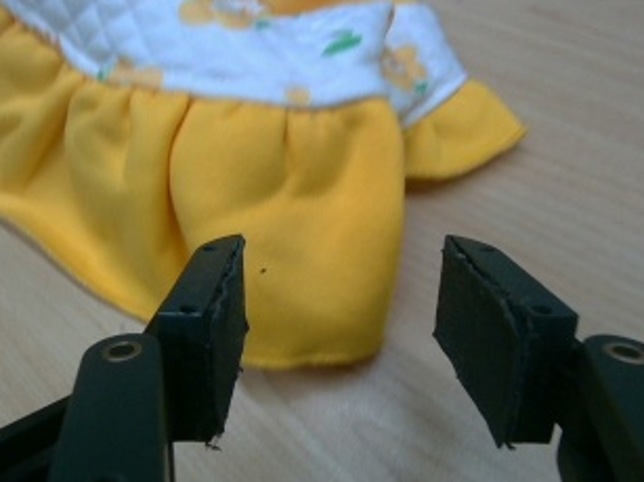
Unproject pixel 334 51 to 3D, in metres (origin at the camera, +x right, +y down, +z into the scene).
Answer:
(0.004, -0.060, 0.145)

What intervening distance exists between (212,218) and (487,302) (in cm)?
7.5

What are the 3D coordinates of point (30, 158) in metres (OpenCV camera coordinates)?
(-0.112, -0.032, 0.169)

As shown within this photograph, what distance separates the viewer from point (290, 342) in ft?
0.424

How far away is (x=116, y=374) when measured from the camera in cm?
6.0

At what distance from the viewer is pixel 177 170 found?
0.413 ft

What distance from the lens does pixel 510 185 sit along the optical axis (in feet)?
0.566

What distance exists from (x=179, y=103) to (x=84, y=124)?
39 mm

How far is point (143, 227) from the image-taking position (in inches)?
5.39

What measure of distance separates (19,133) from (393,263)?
14.9 cm

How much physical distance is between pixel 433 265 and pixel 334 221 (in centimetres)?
5.5

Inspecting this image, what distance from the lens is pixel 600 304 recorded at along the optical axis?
5.64 inches

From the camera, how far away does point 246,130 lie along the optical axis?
0.119 m

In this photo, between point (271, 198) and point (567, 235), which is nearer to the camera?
point (271, 198)

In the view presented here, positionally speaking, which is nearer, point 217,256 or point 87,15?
point 217,256

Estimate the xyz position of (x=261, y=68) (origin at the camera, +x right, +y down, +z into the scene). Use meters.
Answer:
(-0.018, -0.052, 0.137)

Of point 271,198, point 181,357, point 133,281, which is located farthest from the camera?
point 133,281

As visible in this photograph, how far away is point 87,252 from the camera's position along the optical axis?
16.0cm

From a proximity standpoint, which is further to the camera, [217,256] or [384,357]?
[384,357]

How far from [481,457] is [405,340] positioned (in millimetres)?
37

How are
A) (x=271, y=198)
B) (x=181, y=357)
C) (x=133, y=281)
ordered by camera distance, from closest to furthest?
(x=181, y=357)
(x=271, y=198)
(x=133, y=281)

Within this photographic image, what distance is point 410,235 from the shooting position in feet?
0.531

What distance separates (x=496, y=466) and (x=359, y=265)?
0.064 m
